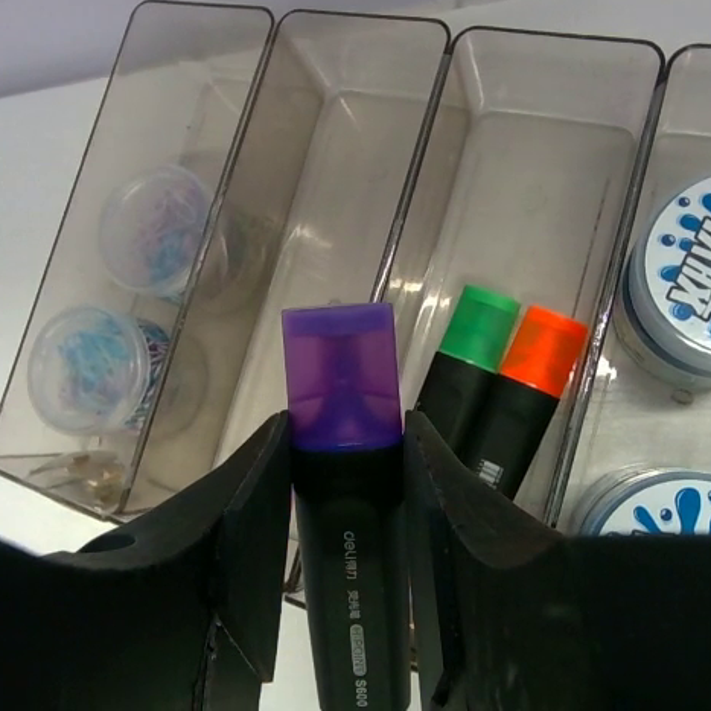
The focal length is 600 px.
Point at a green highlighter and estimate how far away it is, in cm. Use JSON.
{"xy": [468, 360], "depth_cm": 25.1}
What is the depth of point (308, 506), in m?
0.133
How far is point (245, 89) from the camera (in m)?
0.299
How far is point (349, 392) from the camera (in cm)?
13.3
